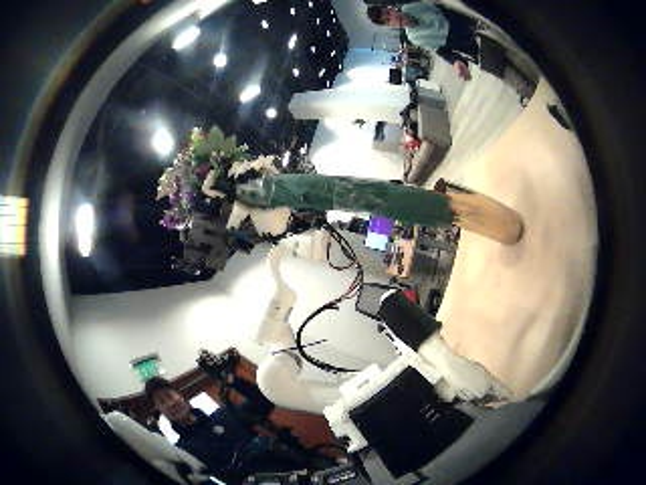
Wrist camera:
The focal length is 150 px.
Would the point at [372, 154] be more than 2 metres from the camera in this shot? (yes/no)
yes
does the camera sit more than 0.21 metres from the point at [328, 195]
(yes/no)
no
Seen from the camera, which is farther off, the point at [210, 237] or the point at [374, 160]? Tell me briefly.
The point at [374, 160], I'd say.
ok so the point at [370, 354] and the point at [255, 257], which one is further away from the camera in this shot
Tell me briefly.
The point at [255, 257] is further away.
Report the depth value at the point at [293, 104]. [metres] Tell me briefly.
Looks like 3.13 metres.
